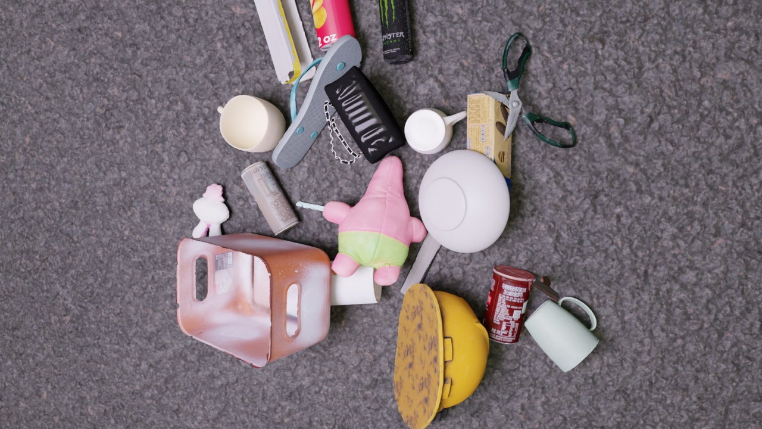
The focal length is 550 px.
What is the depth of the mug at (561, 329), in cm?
94.7
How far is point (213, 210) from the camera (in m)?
1.050
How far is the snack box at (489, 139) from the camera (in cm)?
93.2
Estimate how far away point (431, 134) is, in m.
0.895
